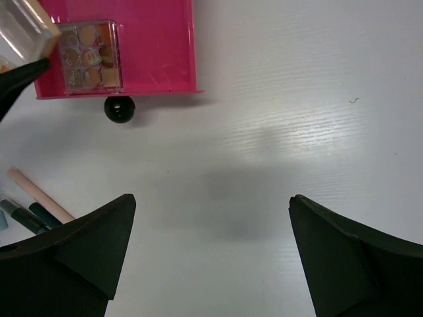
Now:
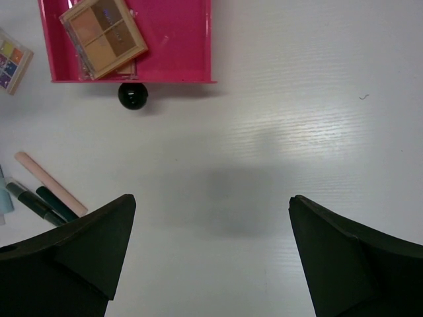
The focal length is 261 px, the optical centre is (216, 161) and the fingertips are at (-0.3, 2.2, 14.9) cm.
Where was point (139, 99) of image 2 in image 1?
[126, 112]
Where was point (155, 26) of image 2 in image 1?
[138, 39]
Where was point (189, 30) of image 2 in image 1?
[172, 40]
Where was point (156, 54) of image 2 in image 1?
[141, 66]
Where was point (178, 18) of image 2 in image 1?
[161, 29]
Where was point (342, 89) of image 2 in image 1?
[332, 93]
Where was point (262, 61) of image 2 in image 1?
[249, 68]
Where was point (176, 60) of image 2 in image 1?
[161, 71]
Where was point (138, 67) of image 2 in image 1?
[123, 79]
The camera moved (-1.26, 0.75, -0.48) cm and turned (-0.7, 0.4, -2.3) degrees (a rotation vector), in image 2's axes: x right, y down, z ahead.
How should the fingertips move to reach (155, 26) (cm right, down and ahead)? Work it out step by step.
In image 1: (138, 39)
Lens distortion: small
Corrected for the turn = (138, 39) rotated by (0.7, -0.4, 2.3) degrees = (141, 32)
Parallax in x = 141 - 155 = -14 px
Pixels from centre = 141 - 216 = -75 px
Depth = (focal length * move right - pixels from centre * move ahead) / parallax = (261 * (-1.26) - (-75) * (-0.48)) / (-14) = (-328.86 - 36) / (-14) = -364.86 / (-14) = 26.1 cm
Right of the camera ≈ -6.1 cm
Down from the camera ≈ -13.7 cm
Offset = (right, down, depth) - fingertips = (-6.1, -13.7, 26.1) - (-0.3, 2.2, 14.9) = (-5.8, -15.9, 11.2) cm
Is that point where the fingertips would close? no
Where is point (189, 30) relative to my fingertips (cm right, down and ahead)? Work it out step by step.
In image 1: (172, 40)
Lens distortion: small
Corrected for the turn = (172, 40) rotated by (0.7, -0.4, 2.3) degrees = (175, 34)
Parallax in x = 175 - 189 = -14 px
Pixels from centre = 175 - 216 = -41 px
Depth = (focal length * move right - pixels from centre * move ahead) / parallax = (261 * (-1.26) - (-41) * (-0.48)) / (-14) = (-328.86 - 19.68) / (-14) = -348.54 / (-14) = 24.9 cm
Right of the camera ≈ -2.6 cm
Down from the camera ≈ -12.7 cm
Offset = (right, down, depth) - fingertips = (-2.6, -12.7, 24.9) - (-0.3, 2.2, 14.9) = (-2.3, -14.9, 10.0) cm
Is that point where the fingertips would close? no
